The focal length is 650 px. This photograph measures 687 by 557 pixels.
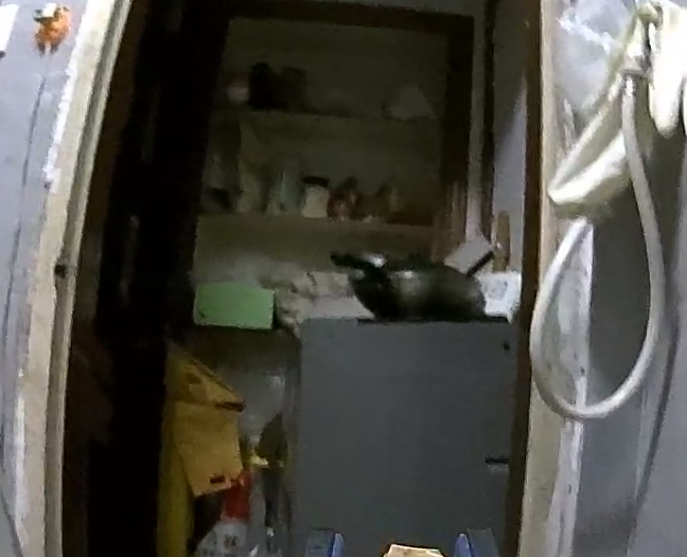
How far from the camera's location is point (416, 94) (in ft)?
7.34

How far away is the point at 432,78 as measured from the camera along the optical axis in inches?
89.62

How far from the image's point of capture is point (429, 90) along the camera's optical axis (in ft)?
7.45

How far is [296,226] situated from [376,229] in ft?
0.87

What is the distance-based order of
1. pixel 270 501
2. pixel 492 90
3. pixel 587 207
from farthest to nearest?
1. pixel 492 90
2. pixel 270 501
3. pixel 587 207

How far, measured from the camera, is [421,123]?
2.24 metres

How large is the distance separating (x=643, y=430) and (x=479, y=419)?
42.7 centimetres

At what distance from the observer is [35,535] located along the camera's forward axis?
30.44 inches

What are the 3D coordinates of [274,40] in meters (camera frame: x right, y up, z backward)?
(-0.262, 0.883, -2.291)

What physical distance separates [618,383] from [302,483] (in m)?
0.60

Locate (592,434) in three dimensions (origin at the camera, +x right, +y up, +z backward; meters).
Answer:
(0.333, -0.204, -0.810)

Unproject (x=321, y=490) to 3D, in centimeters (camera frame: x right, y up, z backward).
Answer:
(-4.2, -38.3, -113.8)

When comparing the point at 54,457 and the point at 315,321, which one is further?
the point at 315,321

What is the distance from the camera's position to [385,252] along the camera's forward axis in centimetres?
215.8

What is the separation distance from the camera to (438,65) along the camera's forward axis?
7.504ft

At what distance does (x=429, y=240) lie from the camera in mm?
2173

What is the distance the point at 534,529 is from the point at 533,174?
53.2 cm

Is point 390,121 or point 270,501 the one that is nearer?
point 270,501

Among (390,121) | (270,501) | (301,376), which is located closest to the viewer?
(301,376)

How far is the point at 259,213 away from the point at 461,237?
0.66 metres

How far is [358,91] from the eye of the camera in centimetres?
226.5

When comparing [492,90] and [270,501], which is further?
[492,90]

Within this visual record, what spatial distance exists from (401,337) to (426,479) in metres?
0.27
